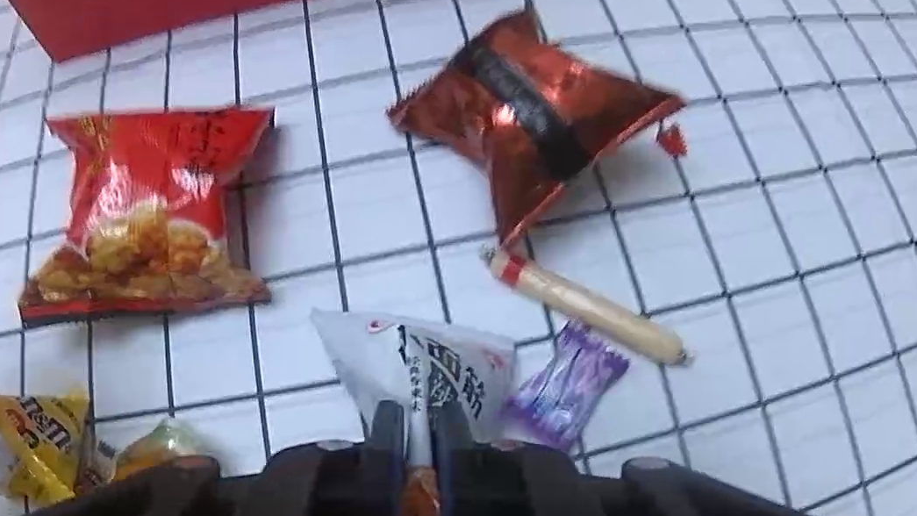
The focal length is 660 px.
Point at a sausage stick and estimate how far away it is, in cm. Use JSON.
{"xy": [583, 304], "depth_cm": 24.0}
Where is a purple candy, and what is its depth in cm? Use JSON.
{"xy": [567, 384], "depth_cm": 23.3}
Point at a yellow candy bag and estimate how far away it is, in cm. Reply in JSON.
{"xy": [30, 439], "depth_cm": 20.3}
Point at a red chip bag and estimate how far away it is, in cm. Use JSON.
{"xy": [144, 210], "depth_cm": 21.9}
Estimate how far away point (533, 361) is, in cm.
24.3
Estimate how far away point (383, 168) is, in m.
0.279
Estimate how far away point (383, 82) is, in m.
0.298
